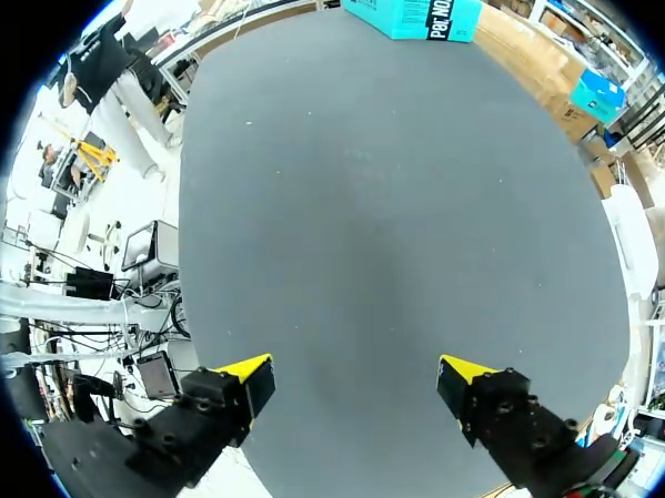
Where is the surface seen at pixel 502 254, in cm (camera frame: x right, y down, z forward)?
(18.8, 0.2, 21.0)

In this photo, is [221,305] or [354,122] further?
[354,122]

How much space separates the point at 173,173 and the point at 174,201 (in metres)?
0.273

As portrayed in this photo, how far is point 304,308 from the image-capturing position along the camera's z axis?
0.743ft

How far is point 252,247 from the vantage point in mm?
251

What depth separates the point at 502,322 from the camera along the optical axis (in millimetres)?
192

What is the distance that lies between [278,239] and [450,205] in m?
0.192

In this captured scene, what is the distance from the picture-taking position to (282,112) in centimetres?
30.0

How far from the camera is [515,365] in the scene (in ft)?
0.578

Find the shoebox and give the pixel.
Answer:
[410,11]

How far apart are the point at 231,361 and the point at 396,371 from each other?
7.10 inches

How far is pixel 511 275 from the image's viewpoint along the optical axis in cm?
20.2

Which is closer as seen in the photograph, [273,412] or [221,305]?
[273,412]

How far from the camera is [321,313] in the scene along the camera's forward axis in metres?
0.223

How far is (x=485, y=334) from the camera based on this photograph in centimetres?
19.3

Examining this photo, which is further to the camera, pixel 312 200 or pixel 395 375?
pixel 312 200

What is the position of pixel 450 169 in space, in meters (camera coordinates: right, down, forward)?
(0.138, -0.099, 0.243)

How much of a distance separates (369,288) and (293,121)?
9.76 inches
